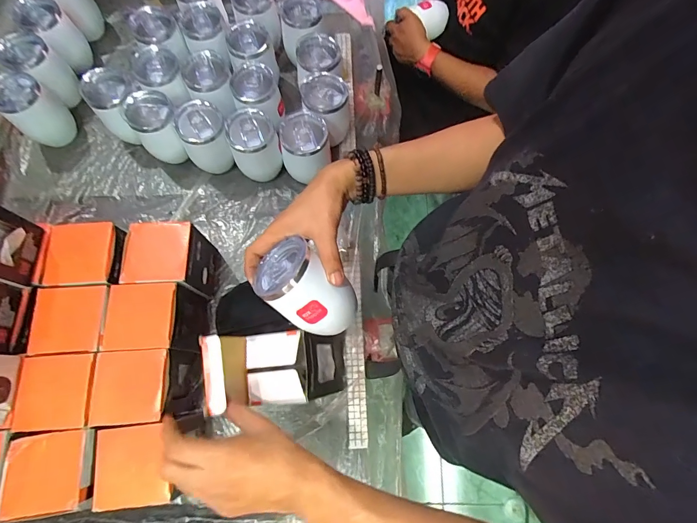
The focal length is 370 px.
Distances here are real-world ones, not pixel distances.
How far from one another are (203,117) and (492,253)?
54.0cm

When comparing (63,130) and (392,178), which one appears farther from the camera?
(63,130)

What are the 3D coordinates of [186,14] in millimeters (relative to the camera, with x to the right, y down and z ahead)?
(-314, -479, 710)

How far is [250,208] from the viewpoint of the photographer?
684 mm

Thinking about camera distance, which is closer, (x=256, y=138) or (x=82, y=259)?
(x=82, y=259)

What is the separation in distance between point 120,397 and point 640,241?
55.3cm

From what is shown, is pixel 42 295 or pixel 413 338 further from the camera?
pixel 42 295

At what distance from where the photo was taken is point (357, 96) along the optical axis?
0.765 meters

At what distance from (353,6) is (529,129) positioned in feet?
2.514

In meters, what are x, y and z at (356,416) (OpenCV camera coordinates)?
(0.013, 0.247, 0.581)

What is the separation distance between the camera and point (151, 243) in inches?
21.11

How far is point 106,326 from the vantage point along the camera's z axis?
0.498 meters

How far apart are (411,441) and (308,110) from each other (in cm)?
119.8

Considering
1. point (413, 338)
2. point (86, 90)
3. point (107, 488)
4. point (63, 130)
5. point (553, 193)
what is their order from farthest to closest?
point (63, 130) → point (86, 90) → point (107, 488) → point (413, 338) → point (553, 193)

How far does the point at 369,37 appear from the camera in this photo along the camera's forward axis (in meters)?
0.857

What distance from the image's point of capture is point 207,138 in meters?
0.605

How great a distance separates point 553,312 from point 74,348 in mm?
559

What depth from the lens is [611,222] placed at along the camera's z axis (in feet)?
0.605

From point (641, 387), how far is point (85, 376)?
57.2 cm

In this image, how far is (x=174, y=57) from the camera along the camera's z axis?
0.662 meters

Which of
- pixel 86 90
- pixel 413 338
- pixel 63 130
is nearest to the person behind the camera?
pixel 413 338

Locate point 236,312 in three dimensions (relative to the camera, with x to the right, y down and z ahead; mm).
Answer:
(-179, 82, 586)

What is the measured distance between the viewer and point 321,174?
16.90 inches
